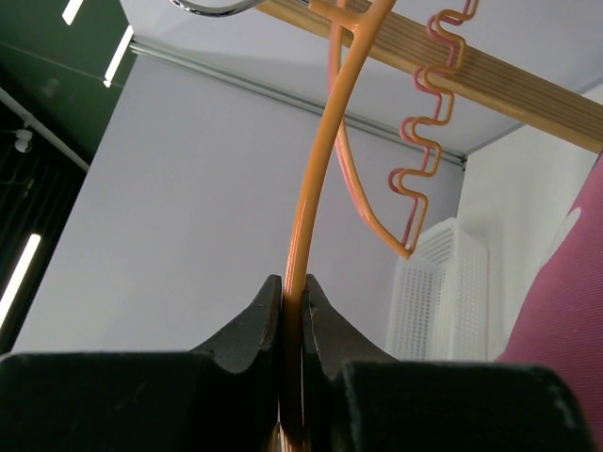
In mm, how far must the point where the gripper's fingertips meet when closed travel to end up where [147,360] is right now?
116

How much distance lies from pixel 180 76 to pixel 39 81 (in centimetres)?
173.1

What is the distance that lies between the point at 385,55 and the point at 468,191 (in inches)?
28.10

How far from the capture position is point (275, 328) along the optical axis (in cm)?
9.4

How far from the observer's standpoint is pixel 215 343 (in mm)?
82

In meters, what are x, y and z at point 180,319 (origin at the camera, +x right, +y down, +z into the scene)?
(-0.290, 0.217, 0.882)

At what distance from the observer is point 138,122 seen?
92.7 cm

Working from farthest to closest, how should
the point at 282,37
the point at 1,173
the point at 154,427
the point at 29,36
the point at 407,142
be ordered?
1. the point at 1,173
2. the point at 29,36
3. the point at 407,142
4. the point at 282,37
5. the point at 154,427

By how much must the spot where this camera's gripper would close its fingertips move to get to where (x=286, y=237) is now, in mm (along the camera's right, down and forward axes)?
(-34, 2, 811)

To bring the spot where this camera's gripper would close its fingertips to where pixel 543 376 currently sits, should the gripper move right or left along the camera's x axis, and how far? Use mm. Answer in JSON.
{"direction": "right", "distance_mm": 27}

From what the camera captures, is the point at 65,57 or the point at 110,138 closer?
the point at 110,138

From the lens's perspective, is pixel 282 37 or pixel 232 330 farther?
pixel 282 37

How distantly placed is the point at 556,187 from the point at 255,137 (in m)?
0.687

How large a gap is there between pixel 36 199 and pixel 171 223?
2294 mm

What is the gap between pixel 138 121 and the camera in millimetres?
927

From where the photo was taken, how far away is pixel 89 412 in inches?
1.20

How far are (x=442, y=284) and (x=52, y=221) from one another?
2.964 meters

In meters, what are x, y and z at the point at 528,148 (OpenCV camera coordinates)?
(0.482, -0.172, 0.776)

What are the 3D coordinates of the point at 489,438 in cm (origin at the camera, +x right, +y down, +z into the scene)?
(1.6, 1.7, 3.0)

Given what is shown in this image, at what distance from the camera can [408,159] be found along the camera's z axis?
3.477 ft

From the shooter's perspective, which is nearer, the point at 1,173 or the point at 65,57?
the point at 65,57

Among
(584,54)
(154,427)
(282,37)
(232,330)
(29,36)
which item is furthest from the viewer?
(29,36)

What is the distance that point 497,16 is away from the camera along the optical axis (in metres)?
0.606

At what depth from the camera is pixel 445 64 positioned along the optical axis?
341 millimetres

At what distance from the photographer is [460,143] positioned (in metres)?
0.999

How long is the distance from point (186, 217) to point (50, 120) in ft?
6.549

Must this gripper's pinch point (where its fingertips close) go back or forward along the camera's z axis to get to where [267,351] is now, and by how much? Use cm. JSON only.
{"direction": "back", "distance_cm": 7.2}
